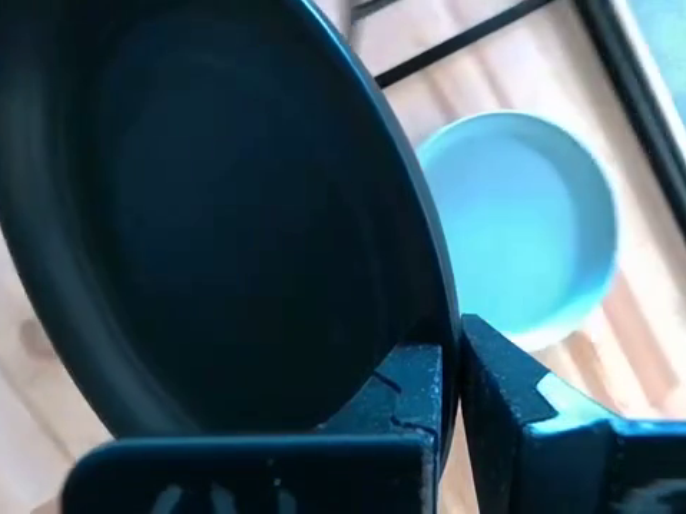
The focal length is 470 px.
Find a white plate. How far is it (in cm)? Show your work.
Location: (522, 194)
Opposite edges: (498, 112), (560, 340)
Span in the image = √((560 − 498)² + (340 − 112)²) = 236 px
Physical span ≈ 18.8 cm
Depth = focal length × physical span / span in the image = 470 × 18.8 / 236 = 37.4 cm
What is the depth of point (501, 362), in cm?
8.0
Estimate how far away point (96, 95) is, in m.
0.150
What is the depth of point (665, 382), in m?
0.410
